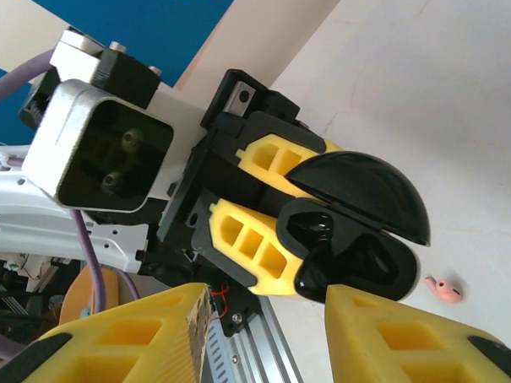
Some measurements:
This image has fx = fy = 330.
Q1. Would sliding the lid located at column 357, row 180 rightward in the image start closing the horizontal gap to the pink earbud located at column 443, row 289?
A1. yes

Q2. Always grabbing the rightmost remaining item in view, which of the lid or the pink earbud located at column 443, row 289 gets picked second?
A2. the lid

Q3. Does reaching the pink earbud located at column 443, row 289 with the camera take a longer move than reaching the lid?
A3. yes

